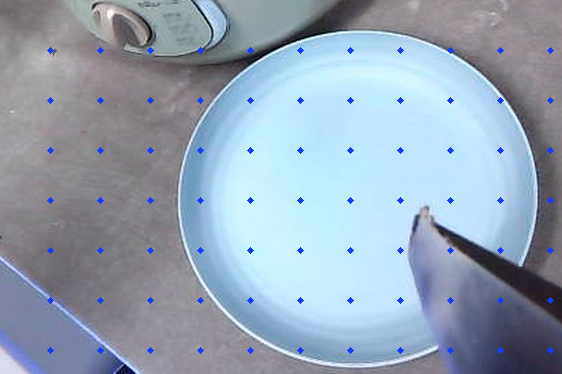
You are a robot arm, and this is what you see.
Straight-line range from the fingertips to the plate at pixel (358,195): 25 cm.
